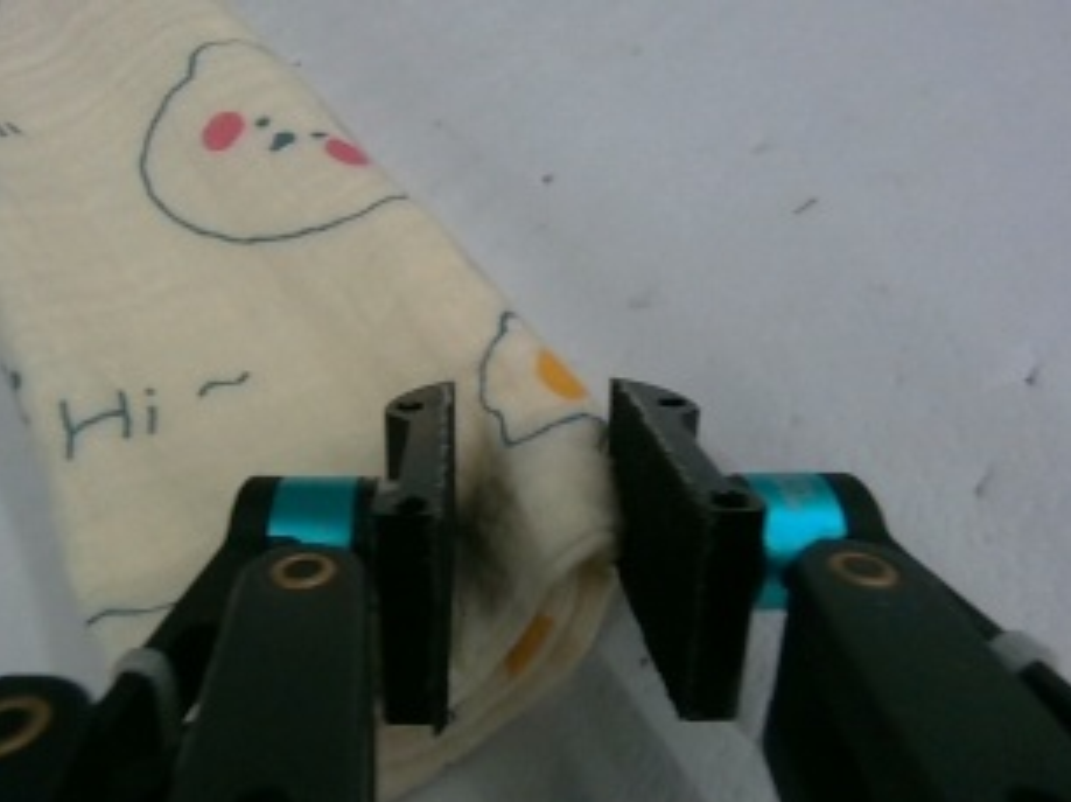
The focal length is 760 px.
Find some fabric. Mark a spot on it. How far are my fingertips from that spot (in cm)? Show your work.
Where the fingertips would meet: pixel (514, 463), depth ≈ 11.2 cm
Fabric: pixel (222, 288), depth ≈ 13.6 cm
Forward = object depth − fingertip depth = 13.6 − 11.2 = 2.4 cm
Right of the fingertips ≈ -5.0 cm
Down from the fingertips ≈ -3.0 cm
Distance = √(forward² + right² + down²) = √(2.4² + (-5.0)² + (-3.0)²) = 6.3 cm
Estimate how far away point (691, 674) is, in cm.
7.4
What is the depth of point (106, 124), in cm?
16.7
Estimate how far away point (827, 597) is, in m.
0.063
